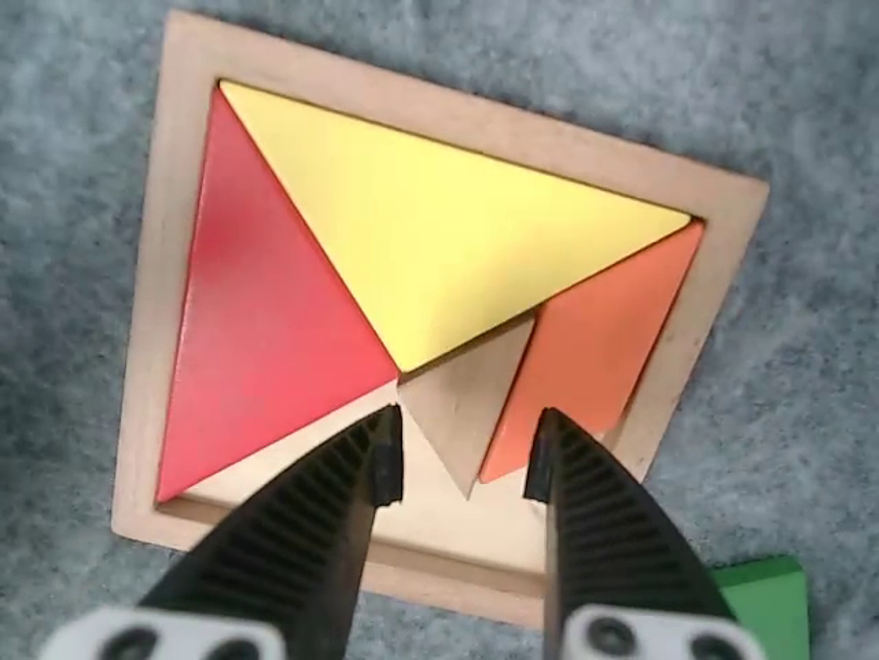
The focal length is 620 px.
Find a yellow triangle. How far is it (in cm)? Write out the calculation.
Pixel: (441, 242)
Edge pixels: (394, 360), (455, 149)
Size in the image = √((455 - 394)² + (360 - 149)²) = 220 px
True size ≈ 4.7 cm
Distance = focal length × true size / size in the image = 620 × 4.7 / 220 = 13.2 cm
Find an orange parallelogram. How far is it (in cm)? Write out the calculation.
Pixel: (589, 359)
Edge pixels: (535, 326), (640, 374)
Size in the image = √((640 - 535)² + (374 - 326)²) = 115 px
True size ≈ 2.6 cm
Distance = focal length × true size / size in the image = 620 × 2.6 / 115 = 14.0 cm
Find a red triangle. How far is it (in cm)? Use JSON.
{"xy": [261, 316], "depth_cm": 13.7}
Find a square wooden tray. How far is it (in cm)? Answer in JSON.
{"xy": [455, 117], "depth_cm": 12.3}
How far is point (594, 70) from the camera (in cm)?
12.9
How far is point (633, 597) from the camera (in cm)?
7.9
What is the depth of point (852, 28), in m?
0.125
